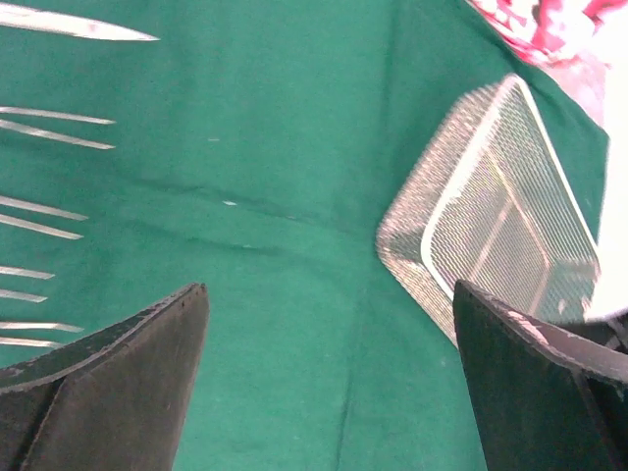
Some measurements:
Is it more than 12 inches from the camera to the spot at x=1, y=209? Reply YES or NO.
NO.
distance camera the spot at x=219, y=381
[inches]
Close to 13 inches.
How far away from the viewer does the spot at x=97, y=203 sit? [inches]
The spot at x=97, y=203 sits about 11 inches away.
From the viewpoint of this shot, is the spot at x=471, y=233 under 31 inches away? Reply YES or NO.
YES.
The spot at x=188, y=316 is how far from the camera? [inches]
5 inches or so.
